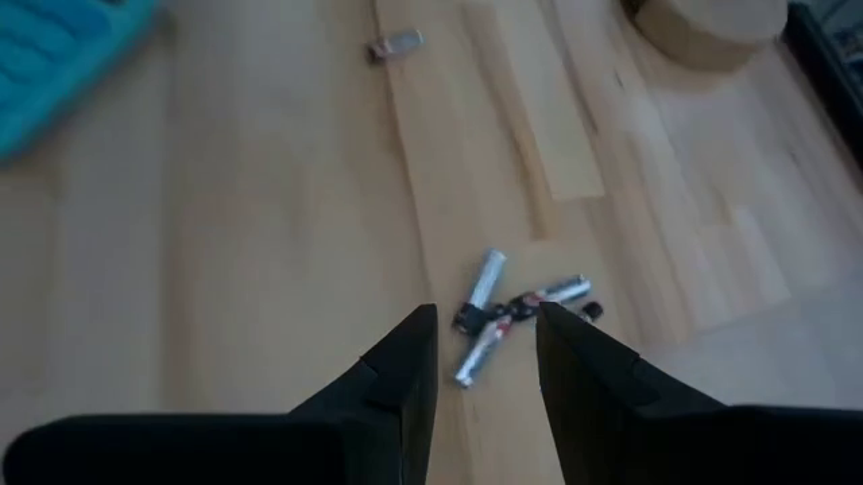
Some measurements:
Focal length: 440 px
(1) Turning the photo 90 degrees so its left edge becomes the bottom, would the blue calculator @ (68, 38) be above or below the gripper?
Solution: Below
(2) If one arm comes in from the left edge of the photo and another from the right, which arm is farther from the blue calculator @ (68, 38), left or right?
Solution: Right
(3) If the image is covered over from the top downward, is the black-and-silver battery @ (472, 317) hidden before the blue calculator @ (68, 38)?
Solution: No
